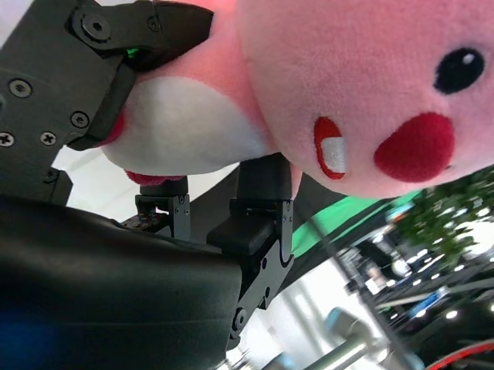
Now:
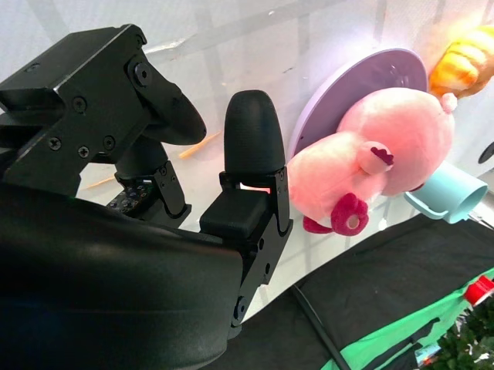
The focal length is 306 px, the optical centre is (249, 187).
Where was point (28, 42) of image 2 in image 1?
out of view
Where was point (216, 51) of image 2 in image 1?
out of view
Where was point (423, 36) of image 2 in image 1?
out of view
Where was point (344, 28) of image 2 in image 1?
out of view
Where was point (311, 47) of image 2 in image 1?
out of view
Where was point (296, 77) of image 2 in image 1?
out of view
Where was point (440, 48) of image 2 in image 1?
out of view
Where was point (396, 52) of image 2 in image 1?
out of view
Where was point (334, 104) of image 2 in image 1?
out of view
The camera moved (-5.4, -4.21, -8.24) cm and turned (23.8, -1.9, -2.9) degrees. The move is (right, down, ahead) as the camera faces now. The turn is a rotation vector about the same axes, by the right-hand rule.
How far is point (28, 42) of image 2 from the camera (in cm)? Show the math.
In image 1: out of view, so can't triangulate
Depth ≈ 17.2 cm
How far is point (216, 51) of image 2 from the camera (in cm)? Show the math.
In image 1: out of view, so can't triangulate
Depth ≈ 23.1 cm
